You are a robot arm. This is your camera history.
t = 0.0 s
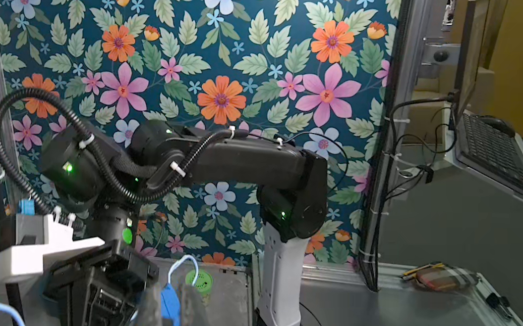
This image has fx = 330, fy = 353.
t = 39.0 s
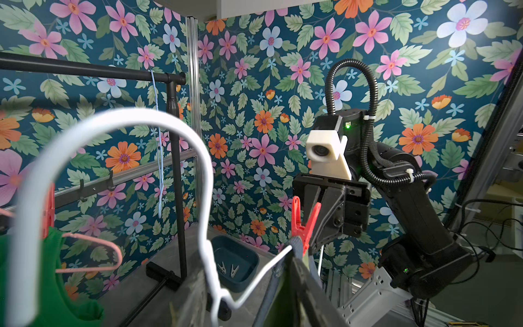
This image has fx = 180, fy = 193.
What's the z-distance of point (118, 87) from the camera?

Approximately 0.594 m

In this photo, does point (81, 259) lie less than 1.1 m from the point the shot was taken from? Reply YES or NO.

YES

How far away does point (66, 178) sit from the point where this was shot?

Approximately 0.534 m

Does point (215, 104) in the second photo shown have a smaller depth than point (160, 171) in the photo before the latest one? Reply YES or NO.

NO

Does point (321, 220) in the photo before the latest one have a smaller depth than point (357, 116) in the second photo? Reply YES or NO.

NO

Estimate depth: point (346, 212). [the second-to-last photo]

Approximately 0.986 m

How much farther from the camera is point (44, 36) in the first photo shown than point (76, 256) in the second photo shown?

0.131 m

